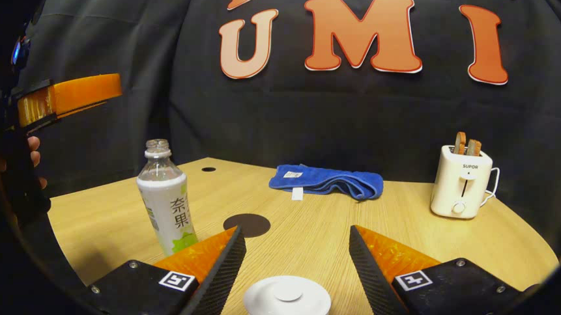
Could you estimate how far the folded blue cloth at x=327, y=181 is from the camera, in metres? 0.53 metres
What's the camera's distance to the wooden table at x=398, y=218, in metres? 0.37 metres
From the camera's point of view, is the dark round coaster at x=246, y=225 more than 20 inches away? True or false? false
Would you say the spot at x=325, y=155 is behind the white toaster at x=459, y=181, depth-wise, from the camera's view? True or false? true
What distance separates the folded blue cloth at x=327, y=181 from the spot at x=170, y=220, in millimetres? 417 millimetres
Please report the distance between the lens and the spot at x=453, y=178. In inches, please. 12 inches
